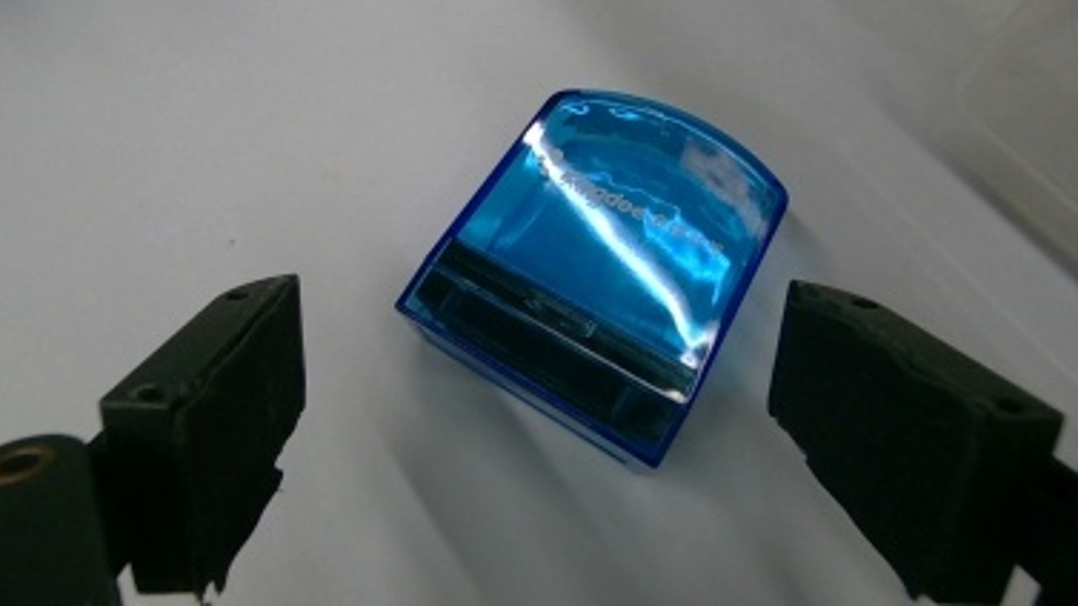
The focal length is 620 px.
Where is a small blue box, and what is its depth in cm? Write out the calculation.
Pixel: (576, 290)
Edges: (519, 397), (693, 117)
Span in pixels = √((693 − 519)² + (397 − 117)²) = 330 px
Real span ≈ 6.0 cm
Depth = focal length × real span ÷ span in pixels = 620 × 6.0 ÷ 330 = 11.3 cm
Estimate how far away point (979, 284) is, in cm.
11.5
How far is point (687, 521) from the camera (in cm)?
10.9
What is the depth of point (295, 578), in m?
0.117
